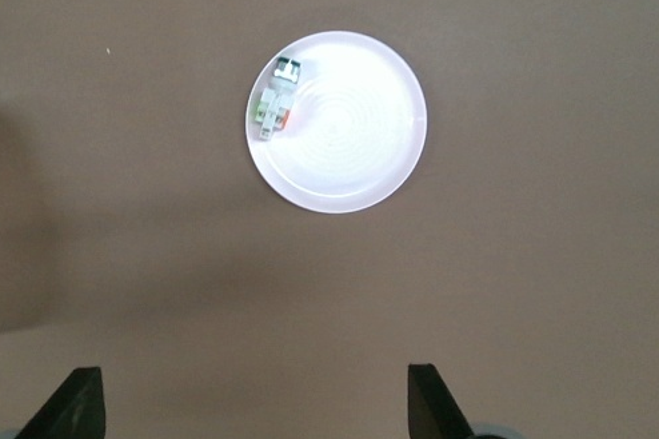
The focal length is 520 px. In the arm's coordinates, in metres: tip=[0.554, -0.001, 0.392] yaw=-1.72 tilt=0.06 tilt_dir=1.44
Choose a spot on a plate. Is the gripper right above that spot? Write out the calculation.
Plate: pixel (350, 142)
Spot straight below the gripper: (298, 201)
Error right in the image: about 0.054 m
Error up in the image: about 0.062 m
Image right, in the arm's axes = (cos(yaw), sin(yaw)) = (cos(-1.72), sin(-1.72)) = (-0.149, -0.989)
Image up, in the arm's axes = (-sin(yaw), cos(yaw)) = (0.989, -0.149)
Move = error right * image right + error up * image up = 0.054 * (-0.149, -0.989) + 0.062 * (0.989, -0.149) = (0.053, -0.063) m
Target = tip + move = (0.554, -0.001) + (0.053, -0.063) = (0.607, -0.064) m
Length of the move = sqrt(0.053^2 + (-0.063)^2) = 0.082 m
Lined up (within 0.02 m)? 0.082 >= 0.02, so no
